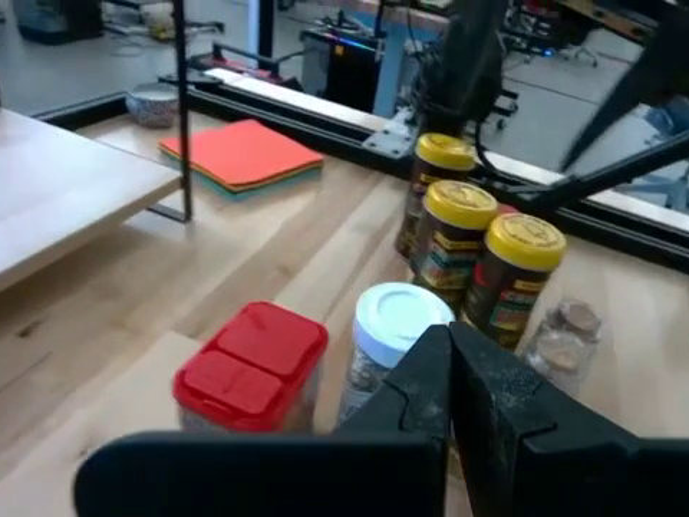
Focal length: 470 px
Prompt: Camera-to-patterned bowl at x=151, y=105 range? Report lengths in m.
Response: Somewhere near 0.531m.

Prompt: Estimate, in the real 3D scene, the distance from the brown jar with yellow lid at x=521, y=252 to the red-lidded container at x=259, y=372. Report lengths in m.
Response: My estimate is 0.166m.

